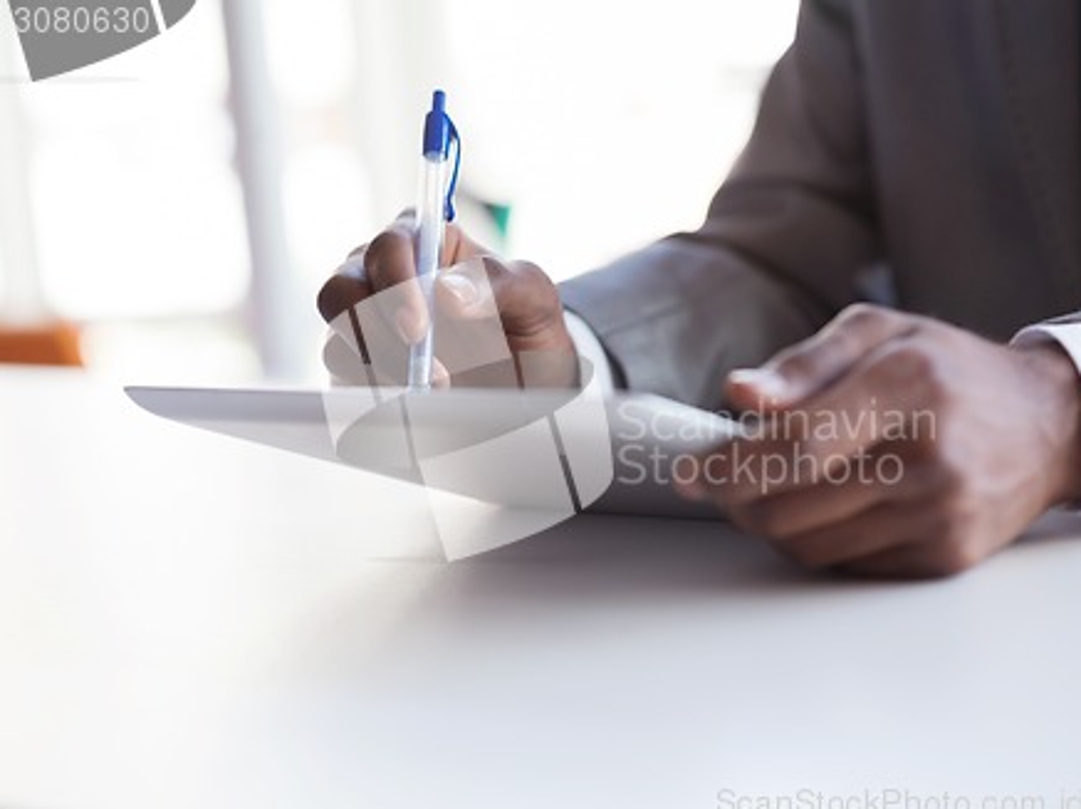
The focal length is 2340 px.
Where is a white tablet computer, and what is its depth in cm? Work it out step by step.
Position in the image: (473, 441)
Edges: (127, 392), (730, 436)
Apparent size = sqrt((730 - 127)^2 + (436 - 392)^2) = 605 px
True size: about 22.9 cm
Depth = focal length * true size / apparent size = 2340 * 22.9 / 605 = 88.6 cm
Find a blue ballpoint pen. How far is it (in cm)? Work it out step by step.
Position in the image: (434, 223)
Edges: (419, 389), (444, 95)
Apparent size = sqrt((444 - 419)^2 + (389 - 95)^2) = 295 px
True size: about 12.9 cm
Depth = focal length * true size / apparent size = 2340 * 12.9 / 295 = 102.3 cm
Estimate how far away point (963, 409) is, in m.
0.885
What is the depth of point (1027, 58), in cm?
132.5
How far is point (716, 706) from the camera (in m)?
0.759
